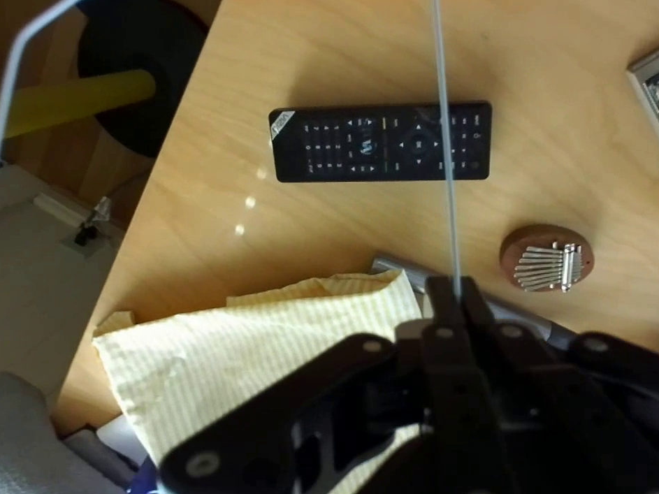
the black remote near (381, 165) to the small thumb piano near (546, 256) dist - 0.147 m
range the yellow post near (48, 110) to the striped cloth near (244, 351) - 0.661 m
distance pixel (519, 236) to pixel (103, 330) - 0.411 m
